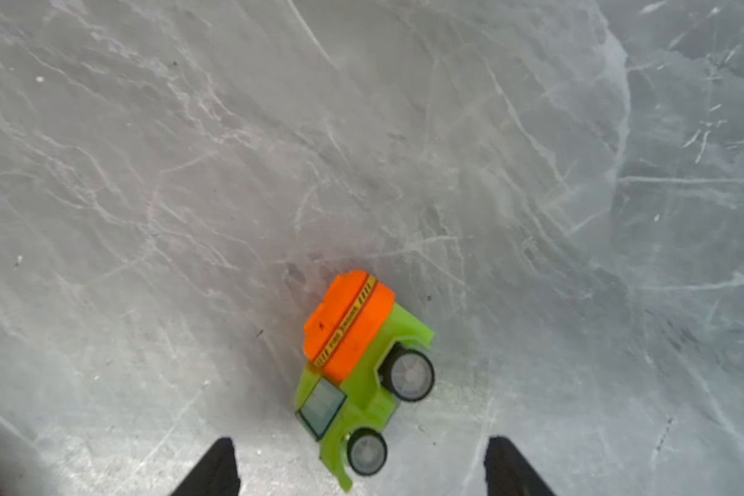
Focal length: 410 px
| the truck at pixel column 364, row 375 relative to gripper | 0.0 cm to the left, then 0.0 cm up, then 2.5 cm forward. |
